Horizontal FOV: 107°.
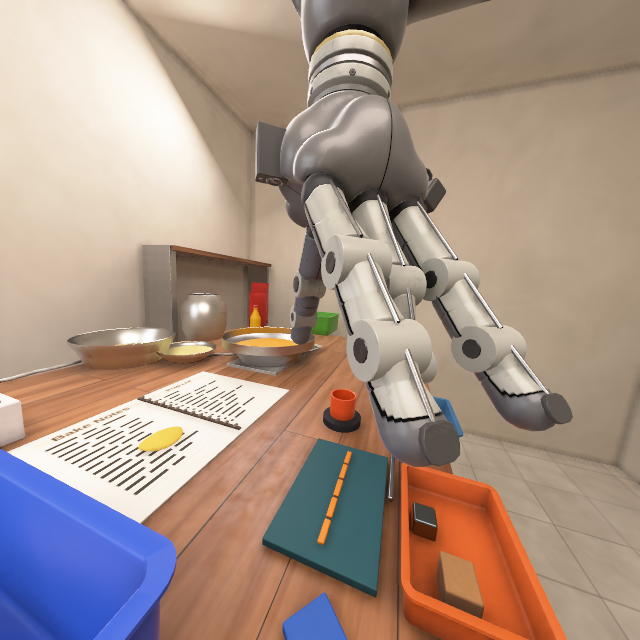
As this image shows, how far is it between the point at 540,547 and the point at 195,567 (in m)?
1.61

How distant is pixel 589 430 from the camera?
1685 mm

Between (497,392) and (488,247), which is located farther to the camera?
(488,247)

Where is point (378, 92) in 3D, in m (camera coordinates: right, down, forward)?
(0.038, -0.148, 0.153)

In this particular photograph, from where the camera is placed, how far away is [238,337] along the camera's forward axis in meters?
1.19

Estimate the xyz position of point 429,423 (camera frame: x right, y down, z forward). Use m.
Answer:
(0.029, 0.028, 0.063)

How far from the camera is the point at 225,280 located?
213.3 centimetres

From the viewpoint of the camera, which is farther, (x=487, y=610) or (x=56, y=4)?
(x=56, y=4)

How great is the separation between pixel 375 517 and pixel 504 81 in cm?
250.3

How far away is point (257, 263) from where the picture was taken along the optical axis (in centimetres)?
213.1

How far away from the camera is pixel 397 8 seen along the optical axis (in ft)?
0.47

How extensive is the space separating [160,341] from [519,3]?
2.31m

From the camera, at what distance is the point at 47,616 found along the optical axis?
23.4cm

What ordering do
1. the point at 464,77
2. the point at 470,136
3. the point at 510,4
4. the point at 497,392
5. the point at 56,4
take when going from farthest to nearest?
the point at 470,136 > the point at 464,77 > the point at 510,4 > the point at 56,4 > the point at 497,392

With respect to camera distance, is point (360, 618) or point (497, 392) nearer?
point (497, 392)

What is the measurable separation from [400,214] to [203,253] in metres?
1.67

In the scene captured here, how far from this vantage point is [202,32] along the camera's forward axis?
135.4cm

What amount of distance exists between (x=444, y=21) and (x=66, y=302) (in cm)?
239.1

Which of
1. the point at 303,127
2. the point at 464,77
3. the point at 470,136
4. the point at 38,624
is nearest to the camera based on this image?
the point at 303,127

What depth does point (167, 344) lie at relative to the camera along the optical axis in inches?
41.15

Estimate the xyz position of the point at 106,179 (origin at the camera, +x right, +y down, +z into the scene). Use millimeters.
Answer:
(-1121, -737, 1232)

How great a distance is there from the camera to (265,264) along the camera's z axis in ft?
7.40

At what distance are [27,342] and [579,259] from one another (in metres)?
3.13
